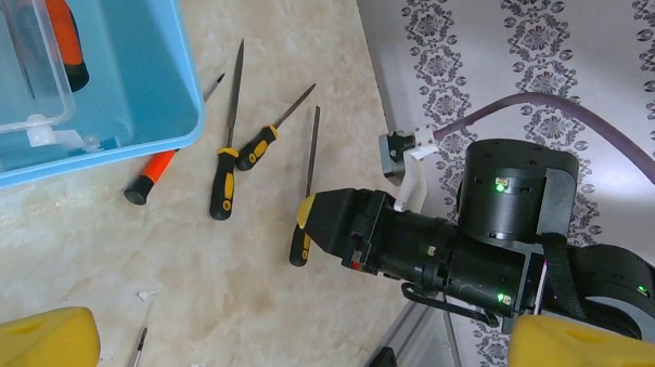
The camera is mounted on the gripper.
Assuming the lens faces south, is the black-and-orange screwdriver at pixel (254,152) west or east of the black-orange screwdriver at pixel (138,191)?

West.

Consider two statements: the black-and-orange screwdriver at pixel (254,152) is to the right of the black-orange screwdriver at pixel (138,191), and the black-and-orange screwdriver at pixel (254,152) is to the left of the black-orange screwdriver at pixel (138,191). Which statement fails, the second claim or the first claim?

The second claim.

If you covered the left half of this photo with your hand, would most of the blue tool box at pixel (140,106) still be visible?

No.

